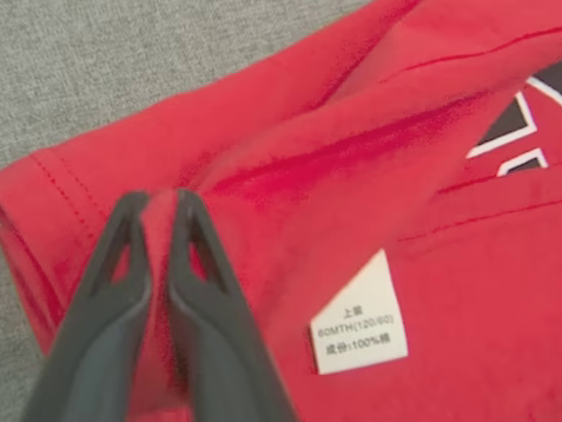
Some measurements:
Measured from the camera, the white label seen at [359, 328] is 175 millimetres away.
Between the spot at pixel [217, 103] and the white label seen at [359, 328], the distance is 76 millimetres.
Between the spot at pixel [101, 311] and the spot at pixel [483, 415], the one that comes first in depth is the spot at pixel [101, 311].
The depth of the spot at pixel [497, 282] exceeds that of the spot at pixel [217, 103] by 35 millimetres.
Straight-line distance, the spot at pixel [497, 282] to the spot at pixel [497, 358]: 23 millimetres.
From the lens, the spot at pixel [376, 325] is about 177 millimetres away.
